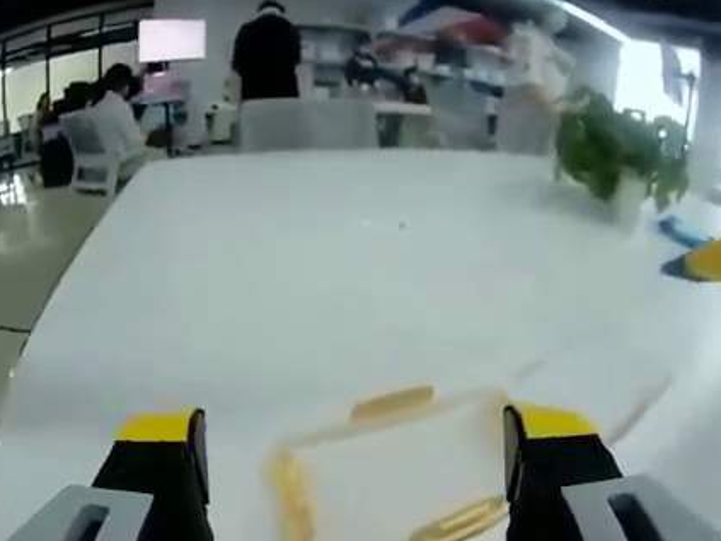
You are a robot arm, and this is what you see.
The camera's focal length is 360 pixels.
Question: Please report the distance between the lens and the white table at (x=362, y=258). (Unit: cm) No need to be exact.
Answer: 46 centimeters

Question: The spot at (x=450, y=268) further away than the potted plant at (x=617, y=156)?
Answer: no

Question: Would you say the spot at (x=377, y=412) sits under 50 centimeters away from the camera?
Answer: yes

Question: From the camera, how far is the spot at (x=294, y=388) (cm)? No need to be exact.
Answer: 27 centimeters

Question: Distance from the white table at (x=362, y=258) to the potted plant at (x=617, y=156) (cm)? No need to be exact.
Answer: 63 centimeters

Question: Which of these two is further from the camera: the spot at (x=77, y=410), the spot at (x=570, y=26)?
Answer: the spot at (x=570, y=26)

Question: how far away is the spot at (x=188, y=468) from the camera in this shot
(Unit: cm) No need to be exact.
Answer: 7 centimeters

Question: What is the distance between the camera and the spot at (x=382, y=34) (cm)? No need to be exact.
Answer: 424 centimeters

